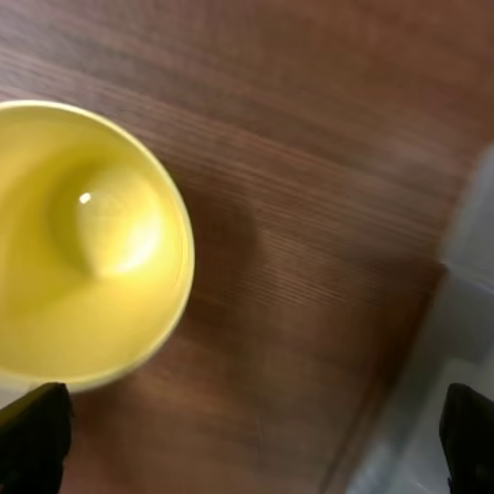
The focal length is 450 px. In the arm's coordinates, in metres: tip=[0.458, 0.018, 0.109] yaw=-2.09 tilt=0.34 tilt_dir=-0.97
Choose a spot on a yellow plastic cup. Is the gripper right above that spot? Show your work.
Yellow plastic cup: at (40, 239)
Going straight down, the gripper lands at: (218, 283)
Gap right in the picture ≈ -0.073 m
Gap up in the picture ≈ 0.023 m
Picture right, in the arm's axes = (cos(yaw), sin(yaw)) = (cos(-2.09), sin(-2.09)) = (-0.496, -0.868)
Picture up, in the arm's axes = (-sin(yaw), cos(yaw)) = (0.868, -0.496)
Move = gap right × picture right + gap up × picture up = -0.073 × (-0.496, -0.868) + 0.023 × (0.868, -0.496) = (0.056, 0.052) m
Target = tip + move = (0.458, 0.018) + (0.056, 0.052) = (0.514, 0.070) m
Length of the move = √(0.056² + 0.052²) = 0.076 m
Lined up (within 0.02 m)? 0.076 ≥ 0.02, so no
